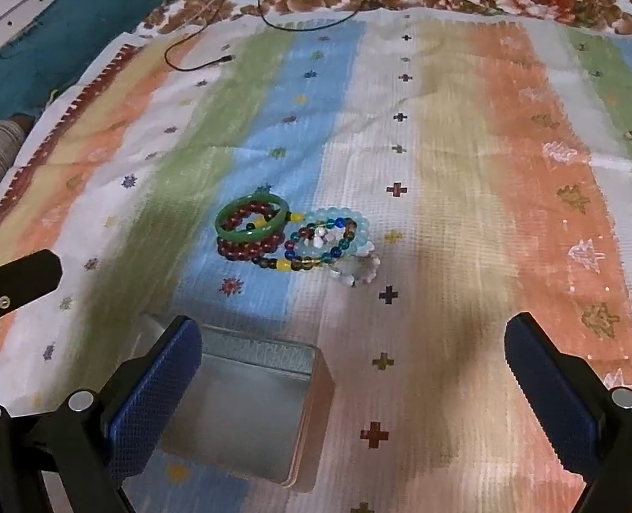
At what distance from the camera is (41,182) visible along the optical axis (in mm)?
505

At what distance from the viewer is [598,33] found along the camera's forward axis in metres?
0.502

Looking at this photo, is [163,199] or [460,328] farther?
[163,199]

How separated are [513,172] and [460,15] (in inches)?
17.53

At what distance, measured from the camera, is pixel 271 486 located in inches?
9.31

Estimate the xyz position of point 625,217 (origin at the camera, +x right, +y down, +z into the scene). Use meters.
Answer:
(0.320, -0.033, 0.300)

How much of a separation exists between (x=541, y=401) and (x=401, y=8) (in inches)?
29.84

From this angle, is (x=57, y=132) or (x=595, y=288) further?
(x=57, y=132)

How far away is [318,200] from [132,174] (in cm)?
25.7

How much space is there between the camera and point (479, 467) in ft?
0.706

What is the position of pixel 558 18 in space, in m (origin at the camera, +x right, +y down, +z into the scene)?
(0.481, -0.475, 0.540)

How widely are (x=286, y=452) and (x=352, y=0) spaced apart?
0.797 meters

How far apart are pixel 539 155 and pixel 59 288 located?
56.8 centimetres

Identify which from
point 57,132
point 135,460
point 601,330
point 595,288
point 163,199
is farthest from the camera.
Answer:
point 57,132

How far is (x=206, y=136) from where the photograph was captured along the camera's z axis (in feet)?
1.575

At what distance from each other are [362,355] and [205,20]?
0.817 meters

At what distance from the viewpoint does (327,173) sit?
1.305 feet

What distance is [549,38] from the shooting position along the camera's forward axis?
506 mm

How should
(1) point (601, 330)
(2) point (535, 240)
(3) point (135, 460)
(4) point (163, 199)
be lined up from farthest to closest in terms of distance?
1. (4) point (163, 199)
2. (2) point (535, 240)
3. (1) point (601, 330)
4. (3) point (135, 460)

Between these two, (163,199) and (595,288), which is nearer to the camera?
(595,288)

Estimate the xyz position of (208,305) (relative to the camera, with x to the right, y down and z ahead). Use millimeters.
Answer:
(-98, 45, 336)

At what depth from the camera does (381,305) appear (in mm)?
306

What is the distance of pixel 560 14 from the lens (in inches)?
21.30
